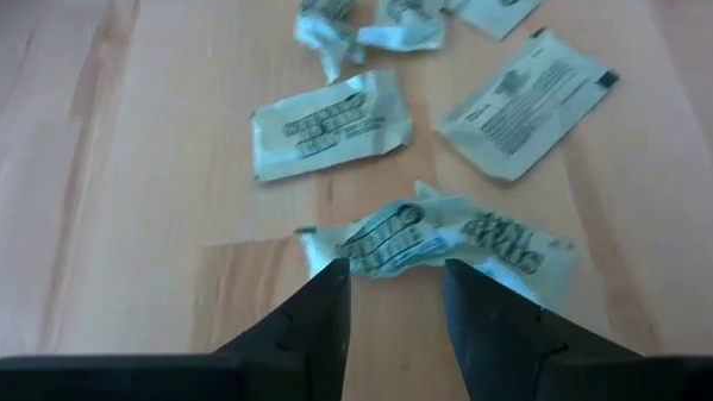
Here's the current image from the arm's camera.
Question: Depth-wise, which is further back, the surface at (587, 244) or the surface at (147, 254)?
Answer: surface at (147, 254)

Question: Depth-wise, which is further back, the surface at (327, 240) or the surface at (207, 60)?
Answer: surface at (207, 60)

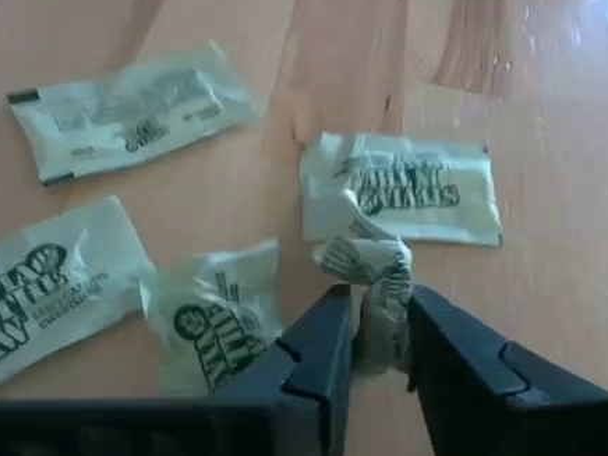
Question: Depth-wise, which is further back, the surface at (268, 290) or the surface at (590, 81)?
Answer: surface at (590, 81)

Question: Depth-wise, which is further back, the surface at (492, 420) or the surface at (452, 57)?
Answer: surface at (452, 57)

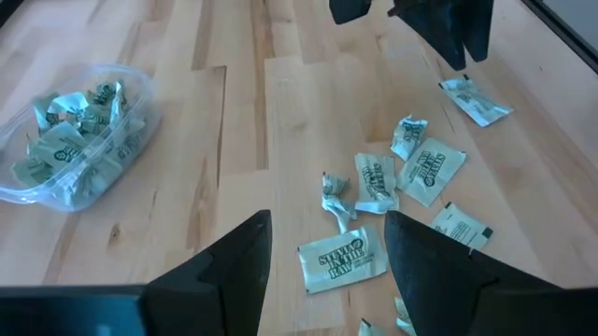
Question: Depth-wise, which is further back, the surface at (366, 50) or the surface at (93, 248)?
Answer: surface at (366, 50)

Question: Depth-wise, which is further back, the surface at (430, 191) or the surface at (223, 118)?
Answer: surface at (223, 118)

